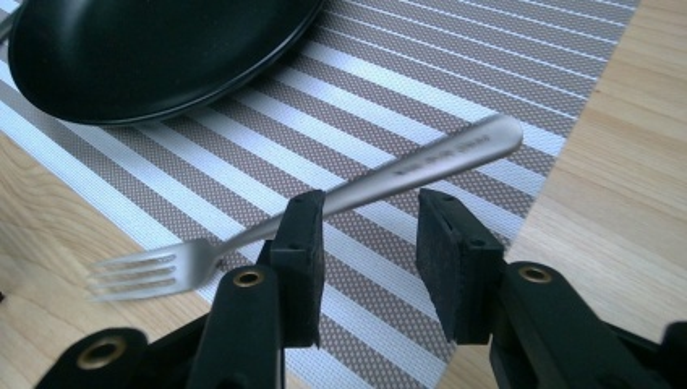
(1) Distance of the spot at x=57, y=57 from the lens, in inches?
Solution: 8.8
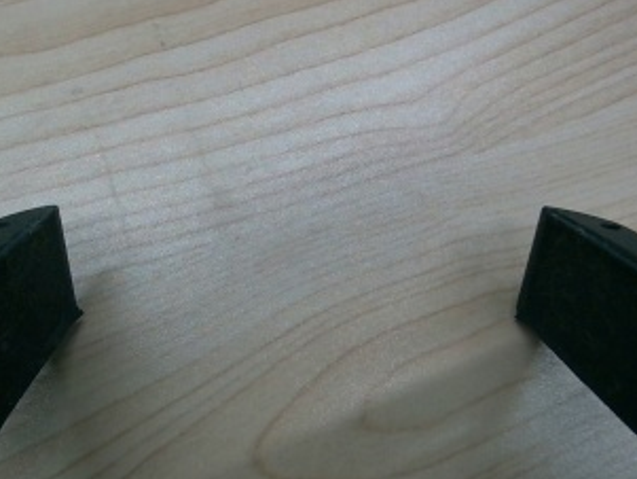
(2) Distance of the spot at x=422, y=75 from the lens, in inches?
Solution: 6.0
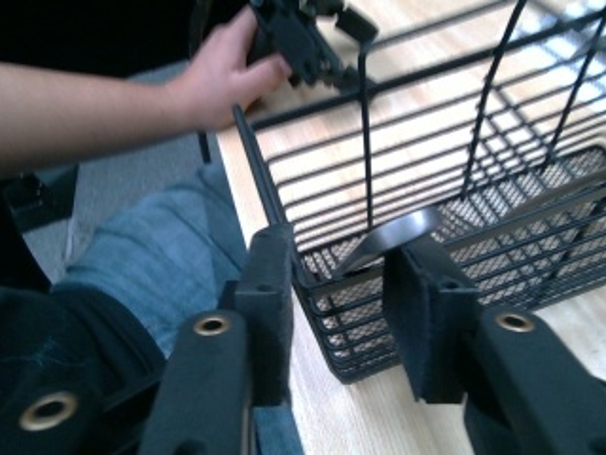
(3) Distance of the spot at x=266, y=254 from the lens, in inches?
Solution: 3.4
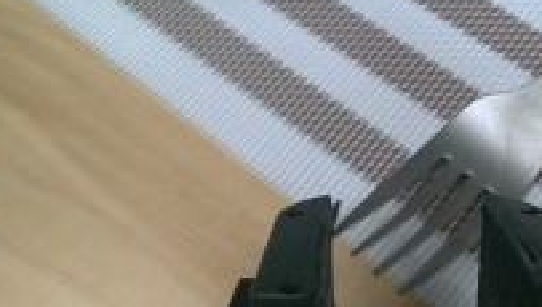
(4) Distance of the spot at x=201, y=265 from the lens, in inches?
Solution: 5.2
